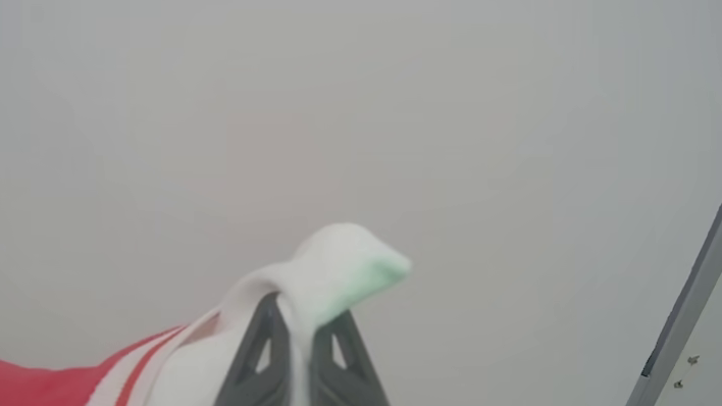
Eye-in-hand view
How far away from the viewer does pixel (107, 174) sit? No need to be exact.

That's 20 inches.

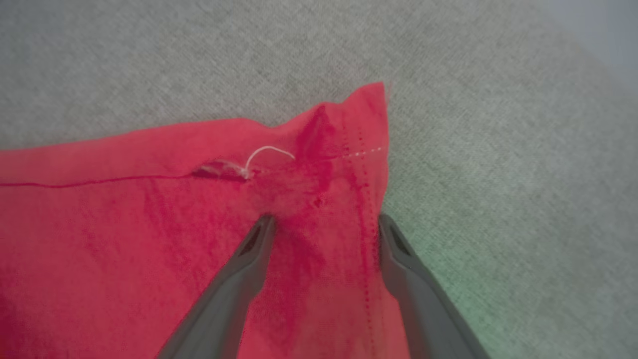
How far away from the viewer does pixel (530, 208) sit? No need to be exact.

That's 4 inches.

